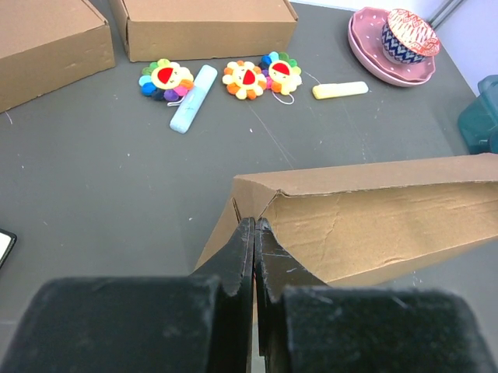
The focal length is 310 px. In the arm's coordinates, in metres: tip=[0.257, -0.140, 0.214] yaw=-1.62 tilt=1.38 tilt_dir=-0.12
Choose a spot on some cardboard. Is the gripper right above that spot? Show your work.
Cardboard: at (362, 224)
Going straight down, the gripper lands at: (254, 226)
Offset right in the image ≈ 0.081 m
Offset up in the image ≈ 0.019 m
Image right, in the arm's axes = (cos(yaw), sin(yaw)) = (cos(-1.62), sin(-1.62)) = (-0.049, -0.999)
Image up, in the arm's axes = (-sin(yaw), cos(yaw)) = (0.999, -0.049)
Move = offset right · image right + offset up · image up = 0.081 · (-0.049, -0.999) + 0.019 · (0.999, -0.049) = (0.015, -0.082) m
New position = tip + move = (0.257, -0.140) + (0.015, -0.082) = (0.272, -0.222) m
Length of the move = √(0.015² + (-0.082)²) = 0.083 m
Lined up (within 0.02 m)? 0.083 ≥ 0.02, so no
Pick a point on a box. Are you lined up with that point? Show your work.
Box: at (158, 29)
Going straight down, the gripper lands at: (254, 226)
Offset right in the image ≈ -0.085 m
Offset up in the image ≈ 0.310 m
Image right, in the arm's axes = (cos(yaw), sin(yaw)) = (cos(-1.62), sin(-1.62)) = (-0.049, -0.999)
Image up, in the arm's axes = (-sin(yaw), cos(yaw)) = (0.999, -0.049)
Move = offset right · image right + offset up · image up = -0.085 · (-0.049, -0.999) + 0.310 · (0.999, -0.049) = (0.314, 0.070) m
New position = tip + move = (0.257, -0.140) + (0.314, 0.070) = (0.571, -0.070) m
Length of the move = √(0.314² + 0.070²) = 0.322 m
Lined up (within 0.02 m)? 0.322 ≥ 0.02, so no
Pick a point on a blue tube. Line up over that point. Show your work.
Blue tube: at (182, 120)
Going straight down, the gripper lands at: (254, 226)
Offset right in the image ≈ -0.036 m
Offset up in the image ≈ 0.205 m
Image right, in the arm's axes = (cos(yaw), sin(yaw)) = (cos(-1.62), sin(-1.62)) = (-0.049, -0.999)
Image up, in the arm's axes = (-sin(yaw), cos(yaw)) = (0.999, -0.049)
Move = offset right · image right + offset up · image up = -0.036 · (-0.049, -0.999) + 0.205 · (0.999, -0.049) = (0.207, 0.026) m
New position = tip + move = (0.257, -0.140) + (0.207, 0.026) = (0.464, -0.114) m
Length of the move = √(0.207² + 0.026²) = 0.209 m
Lined up to begin with (within 0.02 m)? 0.209 ≥ 0.02, so no
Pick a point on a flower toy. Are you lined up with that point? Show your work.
Flower toy: at (244, 81)
Going straight down, the gripper lands at: (254, 226)
Offset right in the image ≈ 0.043 m, ignoring height (the point only appears left of the landing spot because of the viewpoint)
Offset up in the image ≈ 0.294 m
Image right, in the arm's axes = (cos(yaw), sin(yaw)) = (cos(-1.62), sin(-1.62)) = (-0.049, -0.999)
Image up, in the arm's axes = (-sin(yaw), cos(yaw)) = (0.999, -0.049)
Move = offset right · image right + offset up · image up = 0.043 · (-0.049, -0.999) + 0.294 · (0.999, -0.049) = (0.292, -0.057) m
New position = tip + move = (0.257, -0.140) + (0.292, -0.057) = (0.549, -0.197) m
Length of the move = √(0.292² + (-0.057)²) = 0.298 m
Lined up (within 0.02 m)? 0.298 ≥ 0.02, so no
